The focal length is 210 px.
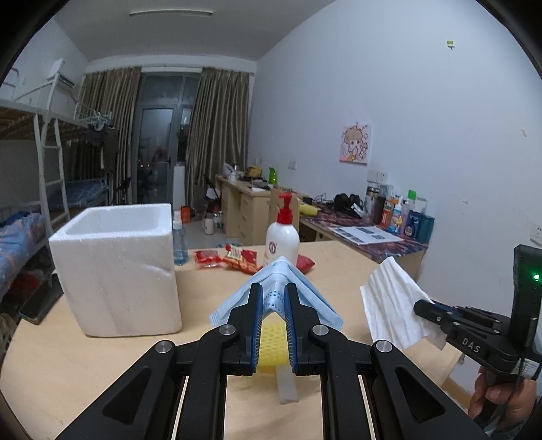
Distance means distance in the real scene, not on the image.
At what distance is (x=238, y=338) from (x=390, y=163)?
137.5cm

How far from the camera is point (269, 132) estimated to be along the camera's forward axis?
2.665 metres

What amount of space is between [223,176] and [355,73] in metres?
2.368

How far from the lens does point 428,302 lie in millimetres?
176

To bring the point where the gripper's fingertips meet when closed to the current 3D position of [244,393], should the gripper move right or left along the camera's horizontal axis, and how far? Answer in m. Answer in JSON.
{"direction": "left", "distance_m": 0.032}

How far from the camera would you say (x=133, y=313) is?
0.221 m

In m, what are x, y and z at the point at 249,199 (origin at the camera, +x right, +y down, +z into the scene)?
(-0.199, -0.317, 1.808)

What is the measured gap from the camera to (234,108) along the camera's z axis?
3164 mm

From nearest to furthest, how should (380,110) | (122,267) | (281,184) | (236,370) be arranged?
(236,370)
(122,267)
(380,110)
(281,184)

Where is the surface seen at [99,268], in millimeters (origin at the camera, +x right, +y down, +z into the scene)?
(-206, 39, 183)

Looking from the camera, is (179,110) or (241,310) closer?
(241,310)

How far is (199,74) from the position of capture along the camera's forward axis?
272.0cm

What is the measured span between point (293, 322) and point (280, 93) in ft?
9.619

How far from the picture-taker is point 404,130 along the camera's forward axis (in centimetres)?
96.7

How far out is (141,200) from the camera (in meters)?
3.182

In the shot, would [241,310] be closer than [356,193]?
Yes

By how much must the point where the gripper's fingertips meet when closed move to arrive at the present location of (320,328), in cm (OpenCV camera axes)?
(2.0, 0.3, -5.3)

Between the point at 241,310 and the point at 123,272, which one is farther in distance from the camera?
the point at 123,272

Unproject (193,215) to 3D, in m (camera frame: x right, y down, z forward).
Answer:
(-1.316, -0.344, 3.302)

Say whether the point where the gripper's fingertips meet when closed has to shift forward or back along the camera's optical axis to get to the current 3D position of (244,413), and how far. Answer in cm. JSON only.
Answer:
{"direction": "forward", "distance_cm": 3.4}

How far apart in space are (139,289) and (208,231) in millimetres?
2586

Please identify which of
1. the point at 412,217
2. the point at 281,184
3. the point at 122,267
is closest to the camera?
the point at 122,267

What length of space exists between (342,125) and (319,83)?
627mm

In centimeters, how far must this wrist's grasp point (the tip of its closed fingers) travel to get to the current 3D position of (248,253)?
40.5

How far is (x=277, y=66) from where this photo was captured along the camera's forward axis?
2323 millimetres

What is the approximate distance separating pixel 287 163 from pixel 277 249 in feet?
6.882

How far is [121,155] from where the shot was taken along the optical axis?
258.7 cm
